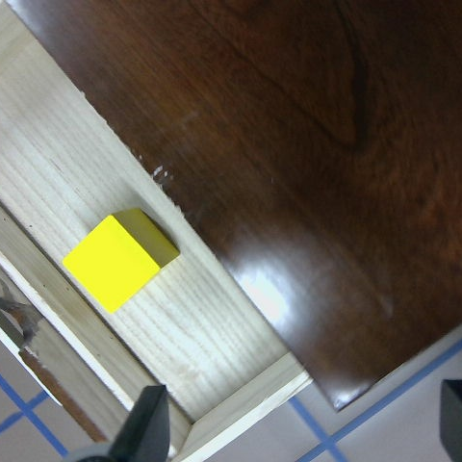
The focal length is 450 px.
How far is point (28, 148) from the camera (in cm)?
34.3
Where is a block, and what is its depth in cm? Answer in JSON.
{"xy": [125, 250], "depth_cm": 29.7}
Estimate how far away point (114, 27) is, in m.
0.242
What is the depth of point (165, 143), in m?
0.249
